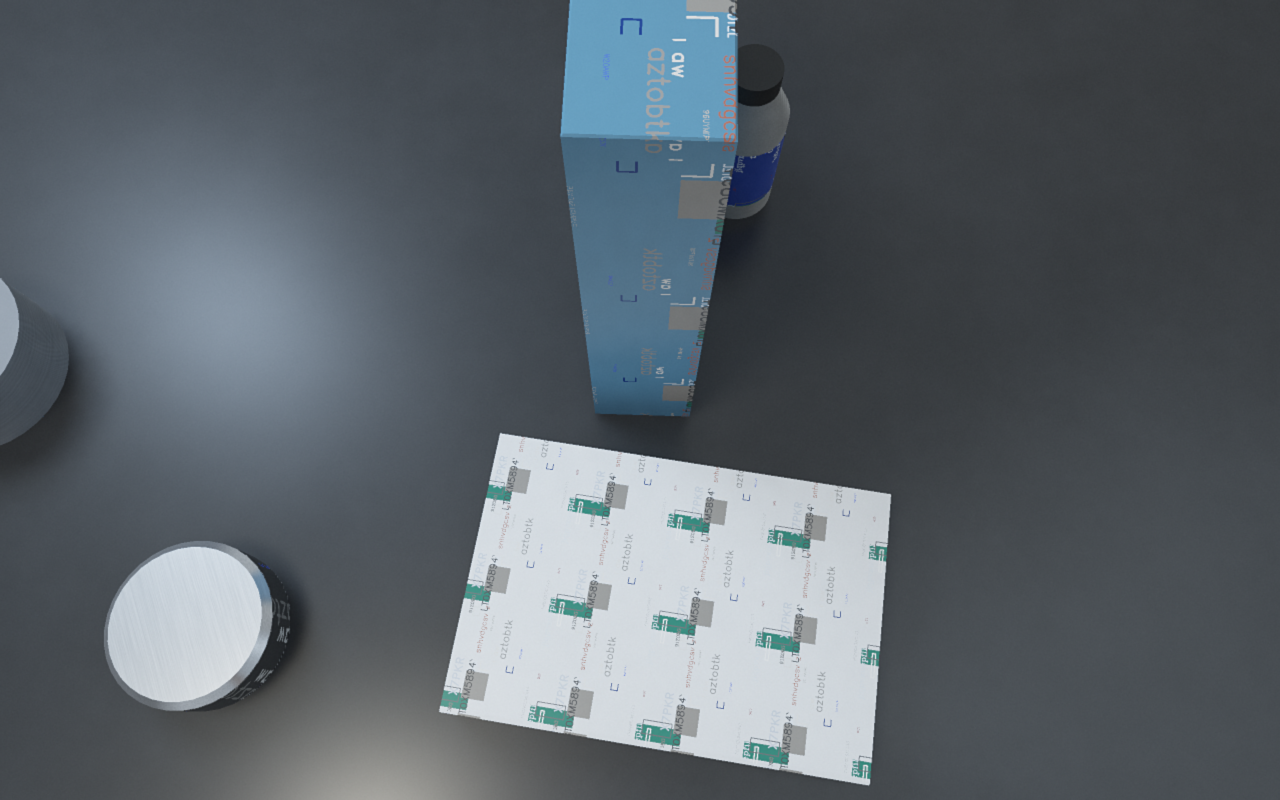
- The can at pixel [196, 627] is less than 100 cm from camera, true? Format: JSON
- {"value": true}
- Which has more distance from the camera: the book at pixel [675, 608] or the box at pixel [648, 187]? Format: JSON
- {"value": "book"}
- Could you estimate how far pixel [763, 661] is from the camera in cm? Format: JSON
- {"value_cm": 46.8}
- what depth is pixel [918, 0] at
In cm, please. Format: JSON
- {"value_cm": 65.0}
